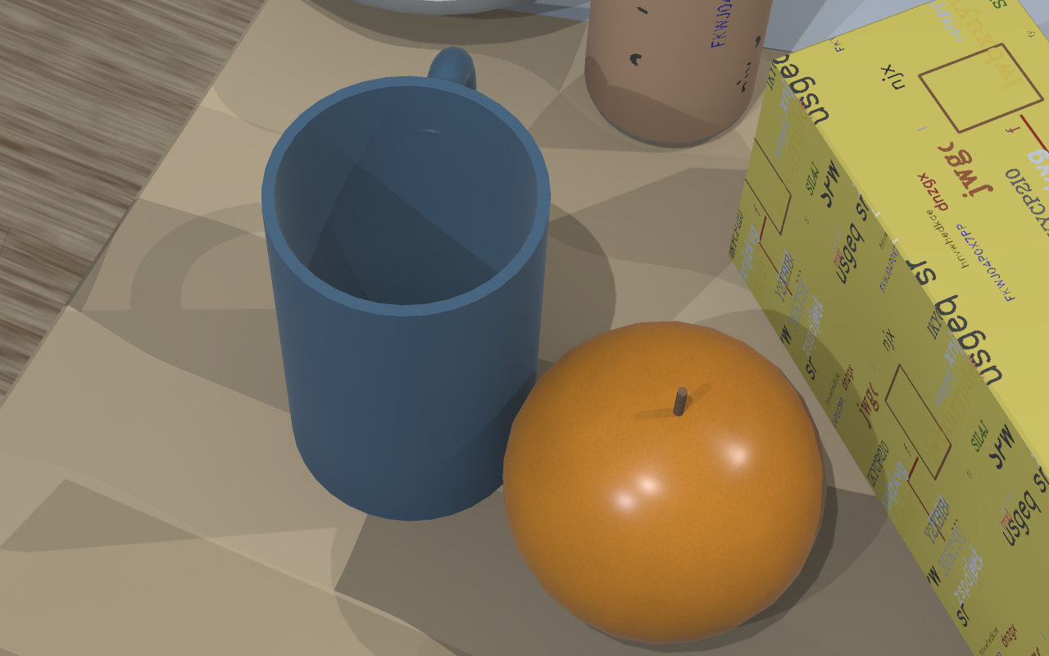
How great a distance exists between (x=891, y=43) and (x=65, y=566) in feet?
0.852

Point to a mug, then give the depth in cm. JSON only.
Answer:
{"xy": [407, 235], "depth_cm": 55.7}

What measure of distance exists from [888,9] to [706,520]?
0.777 ft

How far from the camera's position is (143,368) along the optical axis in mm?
582

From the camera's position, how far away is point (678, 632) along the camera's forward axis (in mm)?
508

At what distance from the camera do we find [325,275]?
0.554 m

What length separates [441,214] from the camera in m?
0.546

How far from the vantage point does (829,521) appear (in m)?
0.566

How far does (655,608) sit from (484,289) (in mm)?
92

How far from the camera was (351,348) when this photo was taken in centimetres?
48.3

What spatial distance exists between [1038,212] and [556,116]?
0.581 ft

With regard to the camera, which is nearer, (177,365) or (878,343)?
(878,343)

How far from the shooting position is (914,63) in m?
0.527

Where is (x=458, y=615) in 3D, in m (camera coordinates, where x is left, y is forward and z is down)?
(0.018, 0.548, 0.077)

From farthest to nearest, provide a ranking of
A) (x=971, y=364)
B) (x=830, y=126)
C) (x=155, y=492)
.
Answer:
1. (x=155, y=492)
2. (x=830, y=126)
3. (x=971, y=364)

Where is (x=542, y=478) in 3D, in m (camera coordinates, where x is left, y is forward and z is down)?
(-0.004, 0.501, 0.037)

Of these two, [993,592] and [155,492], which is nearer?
[993,592]

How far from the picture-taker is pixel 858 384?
1.810 ft
